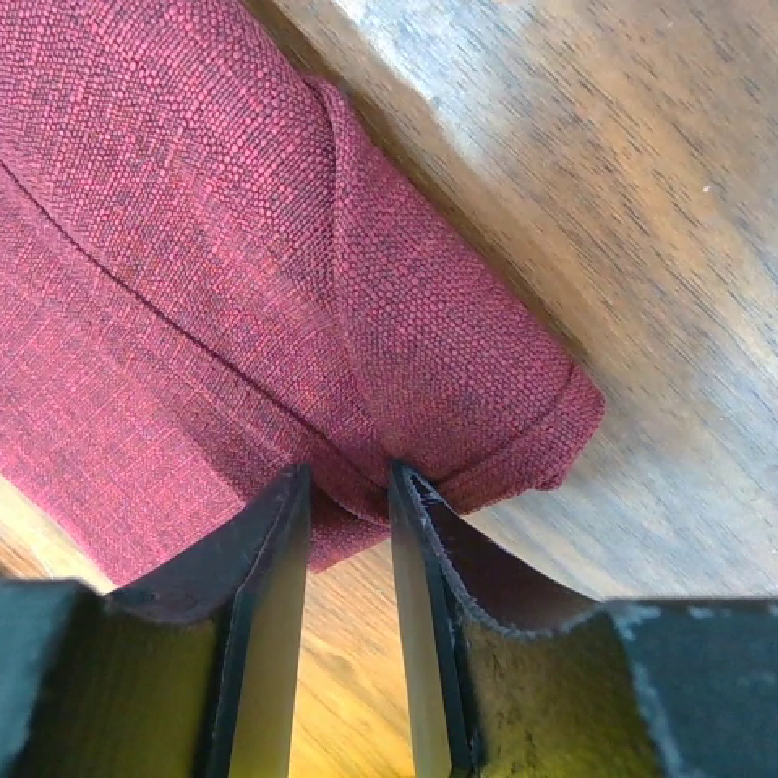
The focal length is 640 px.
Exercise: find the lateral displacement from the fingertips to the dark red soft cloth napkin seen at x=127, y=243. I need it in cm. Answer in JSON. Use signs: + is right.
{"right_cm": -4.9}
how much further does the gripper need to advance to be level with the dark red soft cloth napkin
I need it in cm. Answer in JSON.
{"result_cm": 3.4}
